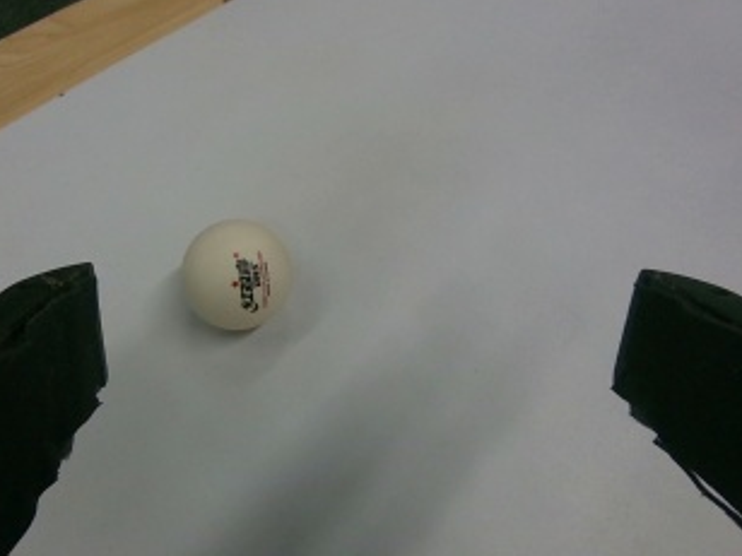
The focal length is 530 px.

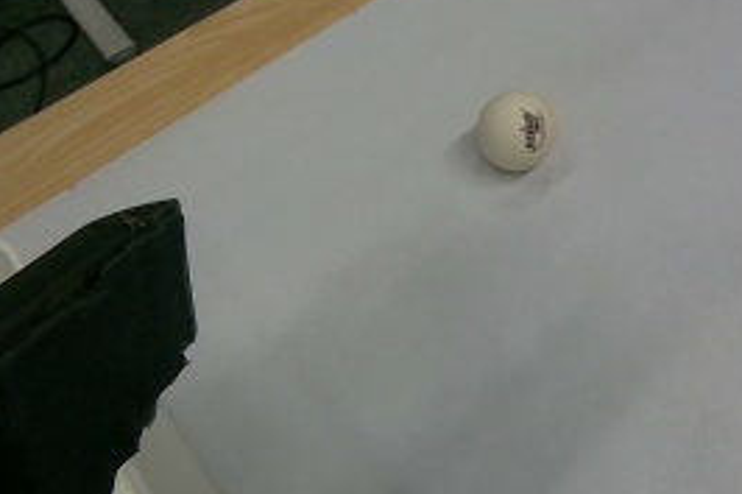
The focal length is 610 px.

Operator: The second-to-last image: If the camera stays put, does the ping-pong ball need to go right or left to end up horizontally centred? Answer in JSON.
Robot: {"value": "right"}
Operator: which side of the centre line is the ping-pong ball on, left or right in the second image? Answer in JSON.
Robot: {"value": "right"}
